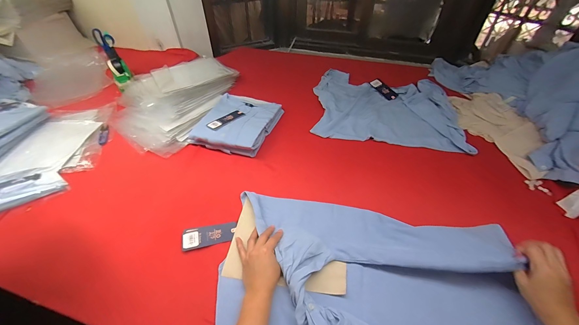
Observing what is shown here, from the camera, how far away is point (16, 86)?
96.4 cm

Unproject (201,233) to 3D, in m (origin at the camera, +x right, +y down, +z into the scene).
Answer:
(-0.202, 0.163, 0.559)

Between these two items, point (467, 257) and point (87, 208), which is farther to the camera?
point (87, 208)

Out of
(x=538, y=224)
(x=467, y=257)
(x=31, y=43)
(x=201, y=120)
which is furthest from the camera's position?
(x=31, y=43)

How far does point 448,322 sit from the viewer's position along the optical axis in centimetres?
43.6

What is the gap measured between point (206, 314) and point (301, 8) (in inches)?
58.55

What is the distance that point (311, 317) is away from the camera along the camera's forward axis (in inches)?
16.59

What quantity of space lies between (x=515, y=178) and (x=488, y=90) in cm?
32.2

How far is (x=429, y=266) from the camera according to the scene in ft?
1.503

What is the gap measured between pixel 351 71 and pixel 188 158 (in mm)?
808

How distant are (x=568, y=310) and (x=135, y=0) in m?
1.700

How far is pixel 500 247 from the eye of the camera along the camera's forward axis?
1.499ft

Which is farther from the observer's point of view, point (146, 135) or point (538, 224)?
point (146, 135)

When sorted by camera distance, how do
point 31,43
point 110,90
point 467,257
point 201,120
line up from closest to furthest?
point 467,257, point 201,120, point 110,90, point 31,43

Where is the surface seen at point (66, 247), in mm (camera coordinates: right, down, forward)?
(-481, 185, 528)

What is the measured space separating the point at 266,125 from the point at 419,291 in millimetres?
567

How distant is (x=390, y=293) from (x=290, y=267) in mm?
197

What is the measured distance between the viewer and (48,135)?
813 millimetres

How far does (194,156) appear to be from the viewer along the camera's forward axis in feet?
2.346

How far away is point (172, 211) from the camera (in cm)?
60.2

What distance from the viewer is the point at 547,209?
564mm

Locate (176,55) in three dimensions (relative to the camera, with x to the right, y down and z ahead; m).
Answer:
(-0.556, -0.524, 1.200)

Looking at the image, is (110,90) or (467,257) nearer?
(467,257)
